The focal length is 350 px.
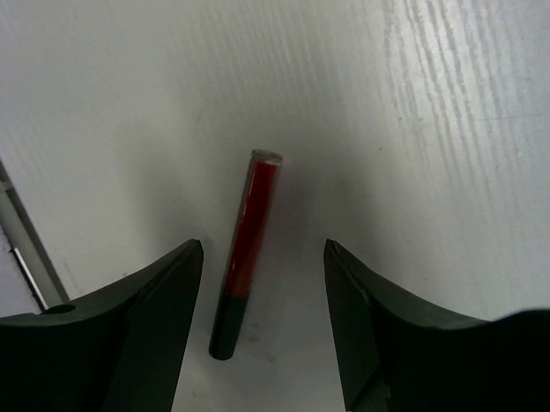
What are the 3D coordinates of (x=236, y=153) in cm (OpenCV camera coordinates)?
(-1.6, -2.3, 14.9)

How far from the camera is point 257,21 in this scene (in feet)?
0.435

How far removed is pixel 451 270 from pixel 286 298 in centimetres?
7.4

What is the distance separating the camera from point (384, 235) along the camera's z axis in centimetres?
14.5

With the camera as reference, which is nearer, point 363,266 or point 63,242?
point 363,266

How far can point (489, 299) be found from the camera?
14.2 centimetres

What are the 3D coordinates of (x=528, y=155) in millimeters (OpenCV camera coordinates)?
(93, -19, 124)

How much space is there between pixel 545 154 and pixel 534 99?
0.020 metres

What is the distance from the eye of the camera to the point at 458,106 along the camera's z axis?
125 mm

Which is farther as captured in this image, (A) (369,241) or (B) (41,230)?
(B) (41,230)

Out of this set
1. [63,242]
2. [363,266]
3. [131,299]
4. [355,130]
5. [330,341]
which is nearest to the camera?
[131,299]

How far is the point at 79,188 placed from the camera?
6.82 inches

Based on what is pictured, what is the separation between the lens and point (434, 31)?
0.395ft

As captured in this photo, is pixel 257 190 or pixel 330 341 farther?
pixel 330 341

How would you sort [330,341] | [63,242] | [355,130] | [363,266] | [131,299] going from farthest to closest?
[63,242], [330,341], [355,130], [363,266], [131,299]

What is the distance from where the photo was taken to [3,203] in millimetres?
186

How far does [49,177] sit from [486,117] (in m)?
0.200

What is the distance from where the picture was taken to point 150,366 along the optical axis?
0.090 metres

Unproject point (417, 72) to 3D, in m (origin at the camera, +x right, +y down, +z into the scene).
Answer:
(0.052, -0.049, 0.125)

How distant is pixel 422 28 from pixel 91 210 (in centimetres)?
16.9

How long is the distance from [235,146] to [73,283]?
0.126 m

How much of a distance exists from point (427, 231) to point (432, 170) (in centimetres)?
2.6

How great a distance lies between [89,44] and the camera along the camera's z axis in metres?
0.150
